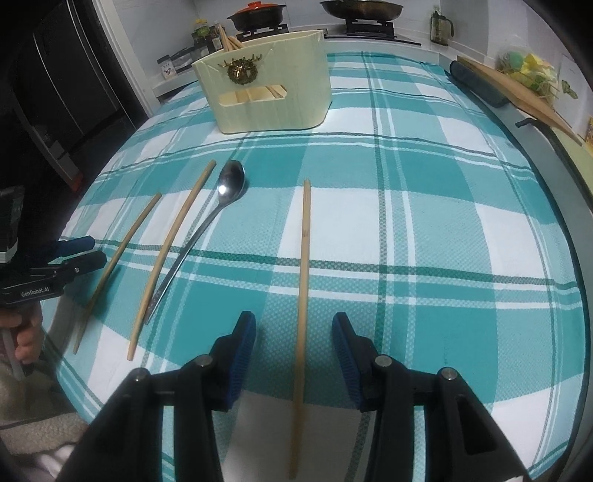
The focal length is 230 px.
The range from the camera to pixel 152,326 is 160 mm.
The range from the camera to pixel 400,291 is 141 mm.
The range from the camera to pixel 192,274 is 178 mm.
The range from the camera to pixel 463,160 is 189 mm.
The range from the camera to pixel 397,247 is 157 mm.
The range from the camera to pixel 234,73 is 196 mm.
